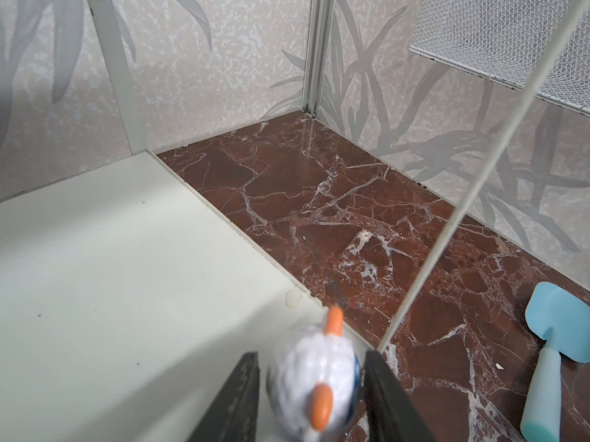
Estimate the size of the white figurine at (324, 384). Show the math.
Real size ≈ 2.6 cm
Edge pixels: (290, 341), (351, 418)
Size in pixels = √((351 − 290)² + (418 − 341)²) = 98 px
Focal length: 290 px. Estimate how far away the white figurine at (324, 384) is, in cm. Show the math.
Distance = focal length × real size / size in pixels = 290 × 2.6 / 98 = 7.7 cm
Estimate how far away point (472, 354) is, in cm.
30.8
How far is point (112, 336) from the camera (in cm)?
12.1
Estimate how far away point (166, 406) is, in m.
0.106
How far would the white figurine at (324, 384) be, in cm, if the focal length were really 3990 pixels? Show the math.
Distance = focal length × real size / size in pixels = 3990 × 2.6 / 98 = 105.9 cm
